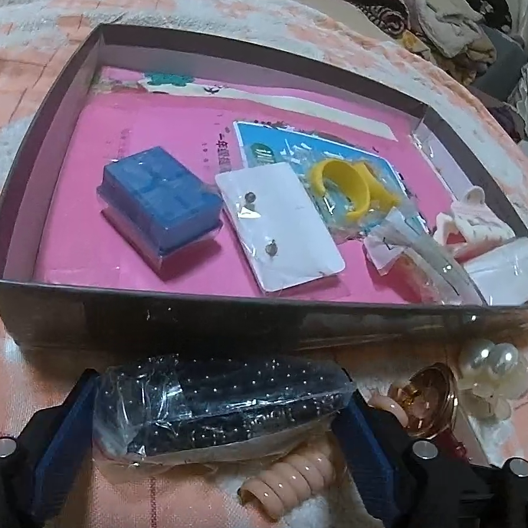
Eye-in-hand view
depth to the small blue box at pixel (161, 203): 13 centimeters
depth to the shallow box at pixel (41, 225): 13 centimeters
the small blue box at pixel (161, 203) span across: 4 centimeters
